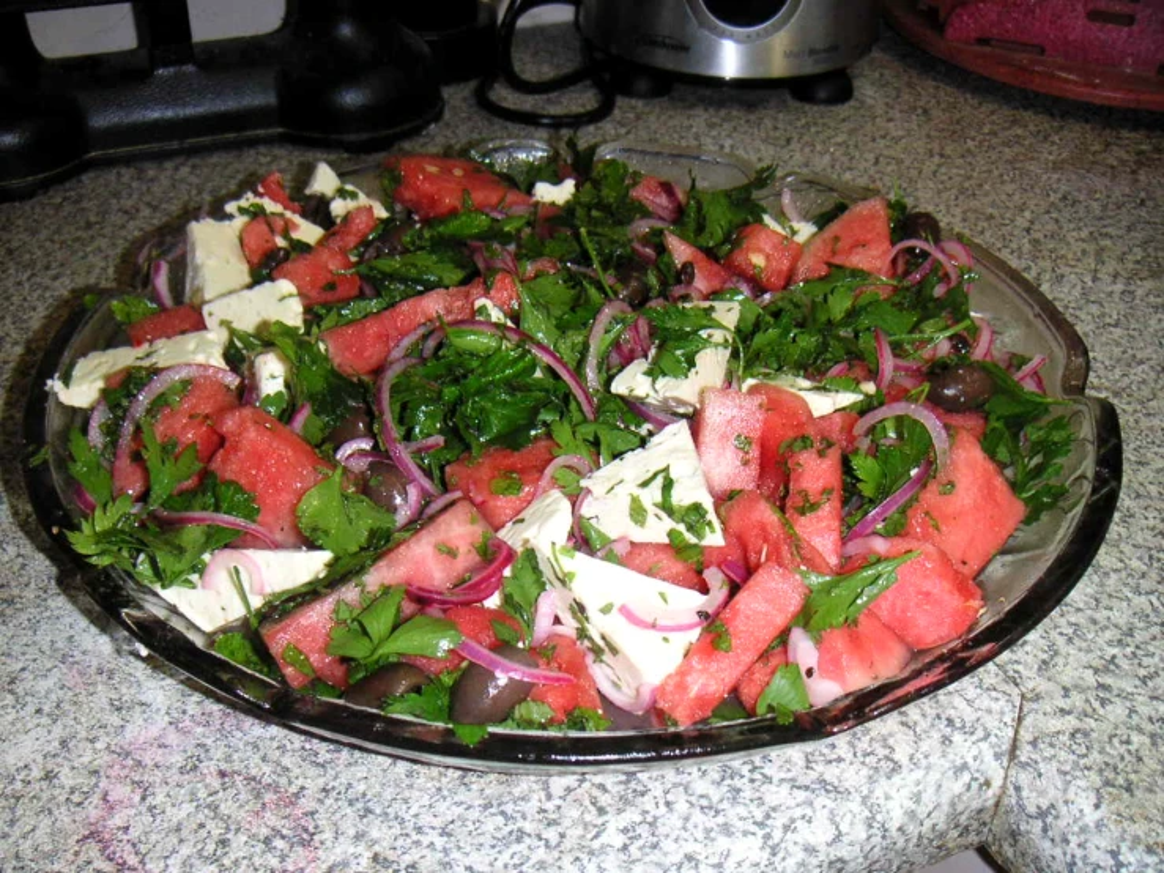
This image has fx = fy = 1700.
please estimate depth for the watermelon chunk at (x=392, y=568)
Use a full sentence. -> Along the camera's viewing axis, the watermelon chunk at (x=392, y=568) is 53.7 cm out.
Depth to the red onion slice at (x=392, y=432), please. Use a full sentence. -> The distance from the camera to the red onion slice at (x=392, y=432) comes out to 58.6 cm.
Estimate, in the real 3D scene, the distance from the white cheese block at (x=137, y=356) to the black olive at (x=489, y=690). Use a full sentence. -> Measured in 3D, the distance from the white cheese block at (x=137, y=356) to the black olive at (x=489, y=690) is 20.5 cm.
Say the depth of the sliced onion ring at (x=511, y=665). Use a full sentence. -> The z-distance from the camera to the sliced onion ring at (x=511, y=665) is 51.1 cm.
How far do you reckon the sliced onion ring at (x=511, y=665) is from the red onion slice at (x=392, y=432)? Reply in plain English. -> Straight-line distance, the sliced onion ring at (x=511, y=665) to the red onion slice at (x=392, y=432): 11.2 cm.
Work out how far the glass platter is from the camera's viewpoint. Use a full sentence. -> By my estimate, the glass platter is 49.2 cm from the camera.
